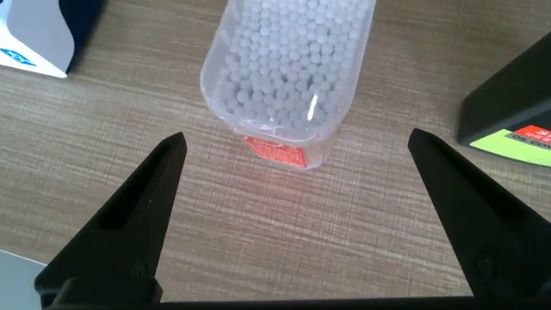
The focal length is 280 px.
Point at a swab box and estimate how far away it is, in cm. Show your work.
Position in the image: (288, 86)
Edge pixels: (209, 53), (356, 88)
Size in the image = √((356 - 209)² + (88 - 53)²) = 151 px
Actual size ≈ 6.0 cm
Depth = focal length · actual size / size in the image = 280 · 6.0 / 151 = 11.1 cm
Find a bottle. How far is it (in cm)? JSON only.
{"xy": [508, 112], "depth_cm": 12.8}
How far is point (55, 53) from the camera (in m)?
0.195
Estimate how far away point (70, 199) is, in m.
0.186
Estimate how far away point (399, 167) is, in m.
0.167
